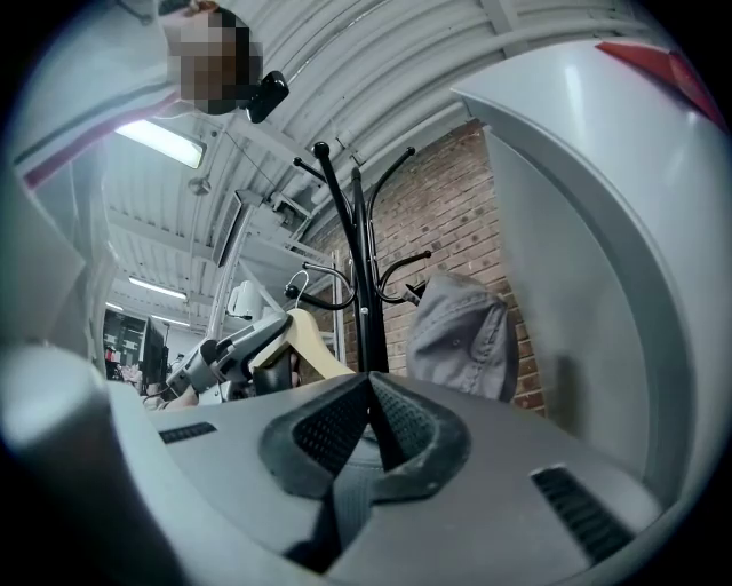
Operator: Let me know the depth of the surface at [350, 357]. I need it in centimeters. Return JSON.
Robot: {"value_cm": 96.4}
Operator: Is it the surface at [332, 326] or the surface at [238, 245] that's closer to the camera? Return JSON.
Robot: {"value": "surface at [238, 245]"}
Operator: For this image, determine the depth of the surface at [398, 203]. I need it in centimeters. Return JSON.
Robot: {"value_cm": 104.9}
